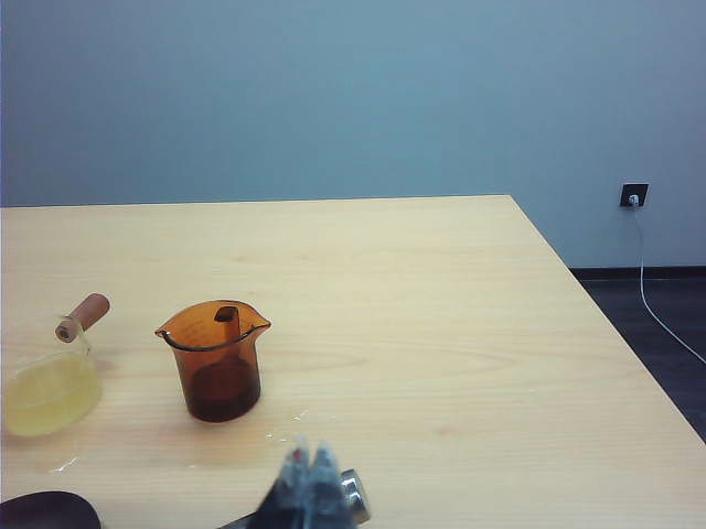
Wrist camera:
Depth reading at the point at (97,386)? A rough figure will do. Use a full sentence.
The point at (97,386) is at a depth of 36 cm.
Depth reading at the point at (236,305)? A rough figure will do. Use a full sentence.
The point at (236,305) is at a depth of 35 cm.
Depth reading at the point at (436,461)? A rough figure will do. Use a full sentence.
The point at (436,461) is at a depth of 30 cm.
Depth reading at the point at (637,266)? A rough figure will do. Use a full sentence.
The point at (637,266) is at a depth of 210 cm.
